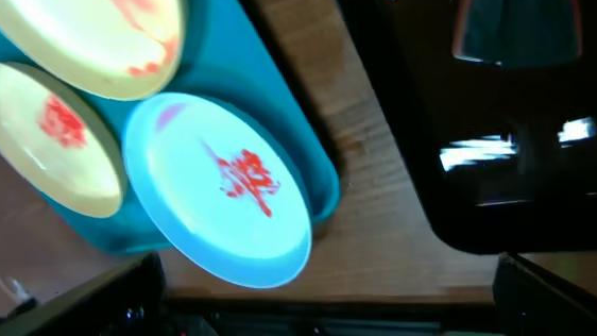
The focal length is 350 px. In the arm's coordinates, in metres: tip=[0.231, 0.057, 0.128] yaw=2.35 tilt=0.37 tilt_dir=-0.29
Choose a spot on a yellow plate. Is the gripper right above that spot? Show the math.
Yellow plate: at (52, 139)
Spot straight below the gripper: (395, 101)
Error right in the image ≈ -0.373 m
Error up in the image ≈ -0.130 m
Image right, in the arm's axes = (cos(yaw), sin(yaw)) = (cos(2.35), sin(2.35)) = (-0.703, 0.711)
Image up, in the arm's axes = (-sin(yaw), cos(yaw)) = (-0.711, -0.703)
Move = error right × image right + error up × image up = -0.373 × (-0.703, 0.711) + (-0.130) × (-0.711, -0.703) = (0.355, -0.174) m
Goal = tip + move = (0.231, 0.057) + (0.355, -0.174) = (0.586, -0.117) m
Distance to move = √(0.355² + (-0.174)²) = 0.395 m
Lined up (within 0.02 m)? 0.395 ≥ 0.02, so no
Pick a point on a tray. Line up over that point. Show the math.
Tray: at (227, 71)
Spot straight below the gripper: (395, 101)
Error right in the image ≈ -0.119 m
Error up in the image ≈ -0.011 m (measured in the arm's xy plane; from this camera angle, the point appears above the landing spot)
Image right, in the arm's axes = (cos(yaw), sin(yaw)) = (cos(2.35), sin(2.35)) = (-0.703, 0.711)
Image up, in the arm's axes = (-sin(yaw), cos(yaw)) = (-0.711, -0.703)
Move = error right × image right + error up × image up = -0.119 × (-0.703, 0.711) + (-0.011) × (-0.711, -0.703) = (0.091, -0.077) m
Goal = tip + move = (0.231, 0.057) + (0.091, -0.077) = (0.322, -0.020) m
Distance to move = √(0.091² + (-0.077)²) = 0.119 m
Lined up before the move (within 0.02 m)? 0.119 ≥ 0.02, so no
